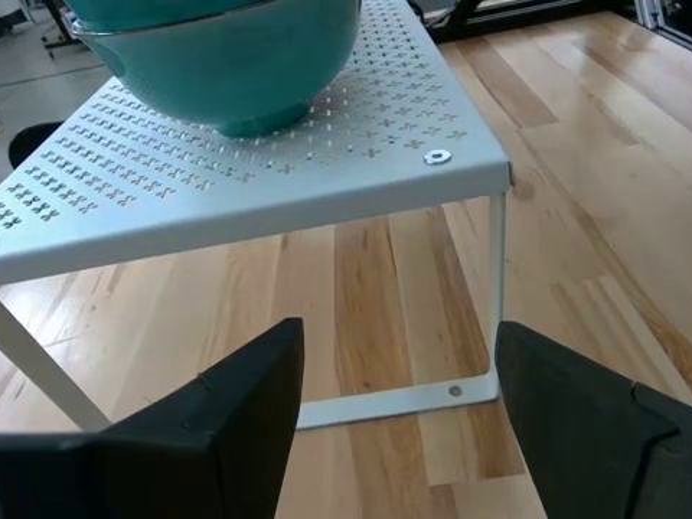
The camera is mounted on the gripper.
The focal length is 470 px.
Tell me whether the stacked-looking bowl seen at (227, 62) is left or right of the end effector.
left

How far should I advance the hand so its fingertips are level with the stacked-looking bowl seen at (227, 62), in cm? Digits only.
7

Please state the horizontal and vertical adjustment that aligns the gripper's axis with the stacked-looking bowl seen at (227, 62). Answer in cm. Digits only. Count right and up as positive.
[-6, 7]

